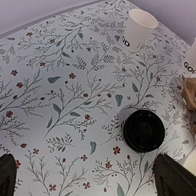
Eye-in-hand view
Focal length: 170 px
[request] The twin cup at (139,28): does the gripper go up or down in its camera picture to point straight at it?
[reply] up
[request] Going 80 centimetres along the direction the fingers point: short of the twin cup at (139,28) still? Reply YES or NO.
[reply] NO
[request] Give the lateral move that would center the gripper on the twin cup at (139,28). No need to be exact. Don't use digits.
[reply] fourteen centimetres to the right
